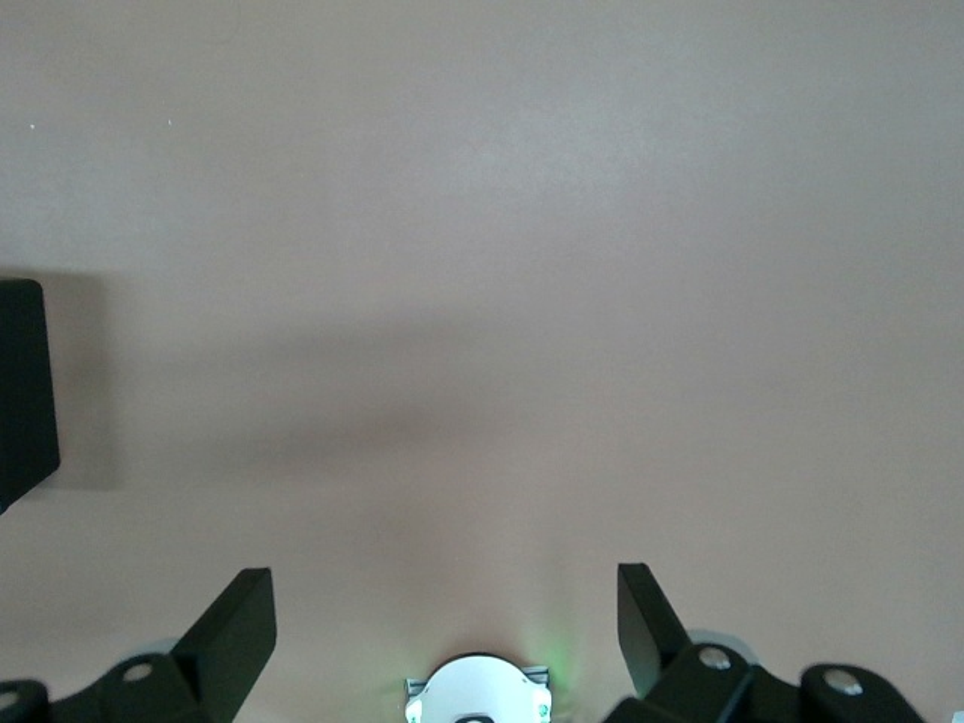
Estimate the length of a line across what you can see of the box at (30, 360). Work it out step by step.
Physical size ≈ 22.6 cm
Edges: (30, 279), (30, 490)
Size in the image = 490 - 279 = 211 px
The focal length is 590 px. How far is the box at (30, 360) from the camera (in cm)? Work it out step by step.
Depth = focal length × physical size / size in the image = 590 × 22.6 / 211 = 63.2 cm
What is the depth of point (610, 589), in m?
0.72
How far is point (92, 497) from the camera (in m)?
0.69
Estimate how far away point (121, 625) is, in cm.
72.7
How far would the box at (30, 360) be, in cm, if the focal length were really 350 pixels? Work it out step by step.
Depth = focal length × physical size / size in the image = 350 × 22.6 / 211 = 37.5 cm
